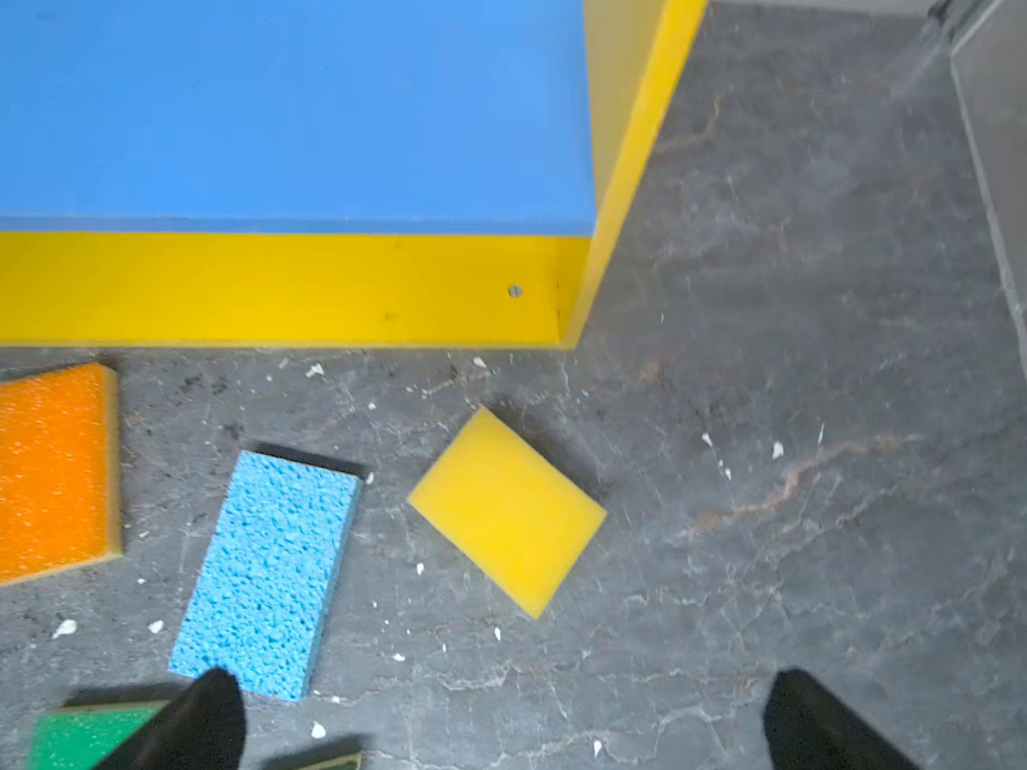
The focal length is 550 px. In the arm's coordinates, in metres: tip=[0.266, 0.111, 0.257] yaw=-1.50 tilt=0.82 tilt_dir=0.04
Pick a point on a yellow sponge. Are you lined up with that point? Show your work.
Yellow sponge: at (497, 499)
Going straight down, the gripper lands at: (492, 622)
Error right in the image: about 0.003 m
Error up in the image: about 0.064 m
Image right, in the arm's axes = (cos(yaw), sin(yaw)) = (cos(-1.50), sin(-1.50)) = (0.071, -0.997)
Image up, in the arm's axes = (-sin(yaw), cos(yaw)) = (0.997, 0.071)
Move = error right * image right + error up * image up = 0.003 * (0.071, -0.997) + 0.064 * (0.997, 0.071) = (0.064, 0.002) m
New position = tip + move = (0.266, 0.111) + (0.064, 0.002) = (0.330, 0.113) m
Length of the move = sqrt(0.064^2 + 0.002^2) = 0.064 m
Lined up (within 0.02 m)? 0.064 >= 0.02, so no
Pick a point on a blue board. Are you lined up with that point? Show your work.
Blue board: at (91, 60)
Going straight down, the gripper lands at: (492, 622)
Error right in the image: about -0.197 m
Error up in the image: about 0.246 m
Image right, in the arm's axes = (cos(yaw), sin(yaw)) = (cos(-1.50), sin(-1.50)) = (0.071, -0.997)
Image up, in the arm's axes = (-sin(yaw), cos(yaw)) = (0.997, 0.071)
Move = error right * image right + error up * image up = -0.197 * (0.071, -0.997) + 0.246 * (0.997, 0.071) = (0.231, 0.214) m
New position = tip + move = (0.266, 0.111) + (0.231, 0.214) = (0.497, 0.325) m
Length of the move = sqrt(0.231^2 + 0.214^2) = 0.315 m
Lined up (within 0.02 m)? 0.315 >= 0.02, so no
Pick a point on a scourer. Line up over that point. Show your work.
Scourer: at (270, 564)
Going straight down, the gripper lands at: (492, 622)
Error right in the image: about -0.130 m
Error up in the image: about 0.031 m
Image right, in the arm's axes = (cos(yaw), sin(yaw)) = (cos(-1.50), sin(-1.50)) = (0.071, -0.997)
Image up, in the arm's axes = (-sin(yaw), cos(yaw)) = (0.997, 0.071)
Move = error right * image right + error up * image up = -0.130 * (0.071, -0.997) + 0.031 * (0.997, 0.071) = (0.022, 0.132) m
New position = tip + move = (0.266, 0.111) + (0.022, 0.132) = (0.288, 0.243) m
Length of the move = sqrt(0.022^2 + 0.132^2) = 0.134 m
Lined up before the move (within 0.02 m)? 0.134 >= 0.02, so no
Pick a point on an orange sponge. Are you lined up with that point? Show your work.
Orange sponge: at (48, 446)
Going straight down, the gripper lands at: (492, 622)
Error right in the image: about -0.270 m
Error up in the image: about 0.096 m
Image right, in the arm's axes = (cos(yaw), sin(yaw)) = (cos(-1.50), sin(-1.50)) = (0.071, -0.997)
Image up, in the arm's axes = (-sin(yaw), cos(yaw)) = (0.997, 0.071)
Move = error right * image right + error up * image up = -0.270 * (0.071, -0.997) + 0.096 * (0.997, 0.071) = (0.077, 0.276) m
New position = tip + move = (0.266, 0.111) + (0.077, 0.276) = (0.343, 0.387) m
Length of the move = sqrt(0.077^2 + 0.276^2) = 0.287 m
Lined up (within 0.02 m)? 0.287 >= 0.02, so no
